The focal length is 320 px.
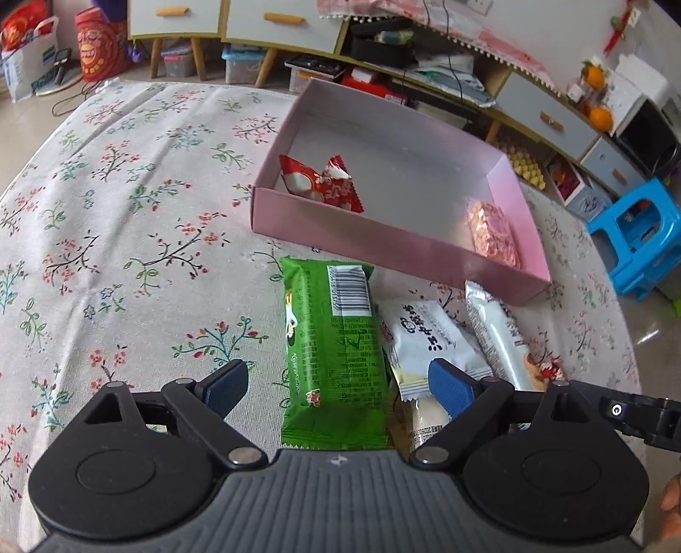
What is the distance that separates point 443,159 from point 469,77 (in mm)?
730

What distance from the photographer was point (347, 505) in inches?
1.81

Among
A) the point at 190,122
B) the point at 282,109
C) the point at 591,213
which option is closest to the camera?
the point at 190,122

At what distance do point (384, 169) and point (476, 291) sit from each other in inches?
5.88

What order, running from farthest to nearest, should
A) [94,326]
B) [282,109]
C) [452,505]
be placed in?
[282,109]
[94,326]
[452,505]

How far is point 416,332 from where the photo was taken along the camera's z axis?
170mm

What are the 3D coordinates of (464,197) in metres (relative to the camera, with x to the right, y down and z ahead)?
(0.134, -0.097, 0.307)

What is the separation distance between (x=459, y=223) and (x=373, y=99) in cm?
15.6

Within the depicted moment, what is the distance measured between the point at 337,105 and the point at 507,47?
2.787 ft

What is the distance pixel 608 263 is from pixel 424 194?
1218 mm

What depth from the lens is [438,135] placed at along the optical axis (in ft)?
1.02

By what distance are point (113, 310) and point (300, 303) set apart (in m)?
0.12

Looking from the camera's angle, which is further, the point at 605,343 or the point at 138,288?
the point at 605,343

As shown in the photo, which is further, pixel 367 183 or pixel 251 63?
pixel 251 63

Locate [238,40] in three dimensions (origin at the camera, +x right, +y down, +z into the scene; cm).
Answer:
(-30.5, -76.1, 71.0)

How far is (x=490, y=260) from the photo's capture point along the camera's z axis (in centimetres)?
20.6

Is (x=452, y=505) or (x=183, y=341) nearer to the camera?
(x=452, y=505)

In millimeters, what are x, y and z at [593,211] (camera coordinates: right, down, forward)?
(1105, -336, 1012)

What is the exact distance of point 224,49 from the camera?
763mm

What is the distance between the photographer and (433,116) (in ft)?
3.00

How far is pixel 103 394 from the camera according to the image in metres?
0.07

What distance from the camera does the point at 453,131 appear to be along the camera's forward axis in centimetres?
30.4

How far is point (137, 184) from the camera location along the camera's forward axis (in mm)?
206
